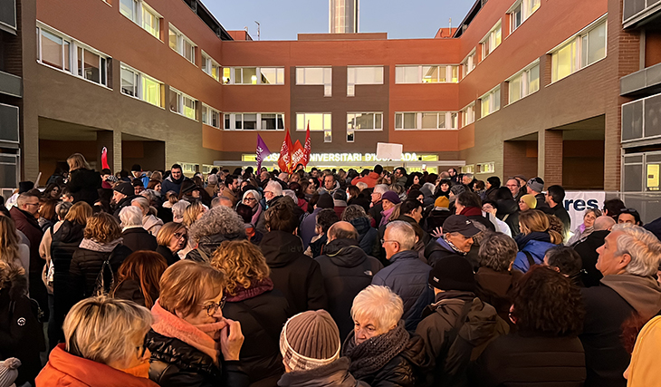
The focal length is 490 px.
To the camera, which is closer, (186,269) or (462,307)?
(186,269)

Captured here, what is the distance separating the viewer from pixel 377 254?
21.5 feet

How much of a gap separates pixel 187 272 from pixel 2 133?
15.0 metres

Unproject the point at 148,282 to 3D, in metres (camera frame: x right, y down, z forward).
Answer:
(-1.35, 0.66, 3.61)

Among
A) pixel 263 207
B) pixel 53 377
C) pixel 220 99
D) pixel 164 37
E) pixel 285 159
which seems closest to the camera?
pixel 53 377

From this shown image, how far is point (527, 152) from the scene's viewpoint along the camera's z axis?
26.9m

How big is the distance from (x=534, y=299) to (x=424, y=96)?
113ft

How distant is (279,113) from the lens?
1426 inches

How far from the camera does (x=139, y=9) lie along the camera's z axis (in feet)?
76.1

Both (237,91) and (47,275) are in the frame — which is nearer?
(47,275)

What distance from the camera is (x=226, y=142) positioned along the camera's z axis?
36469 mm

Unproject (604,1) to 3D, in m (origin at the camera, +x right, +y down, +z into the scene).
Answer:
(9.27, -6.50, 16.42)

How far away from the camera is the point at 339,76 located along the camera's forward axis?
118 feet

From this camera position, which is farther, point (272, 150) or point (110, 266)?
point (272, 150)

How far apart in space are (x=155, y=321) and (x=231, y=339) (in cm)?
44

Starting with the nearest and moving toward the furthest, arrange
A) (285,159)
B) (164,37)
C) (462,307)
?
1. (462,307)
2. (285,159)
3. (164,37)

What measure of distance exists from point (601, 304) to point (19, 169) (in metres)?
16.9

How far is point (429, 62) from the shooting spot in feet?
117

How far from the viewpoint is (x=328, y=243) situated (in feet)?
15.8

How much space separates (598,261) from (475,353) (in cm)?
138

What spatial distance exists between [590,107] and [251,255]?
17.5 m

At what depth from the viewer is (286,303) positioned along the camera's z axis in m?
3.38

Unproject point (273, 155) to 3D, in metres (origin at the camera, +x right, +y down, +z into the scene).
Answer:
(-4.19, -2.77, 35.38)
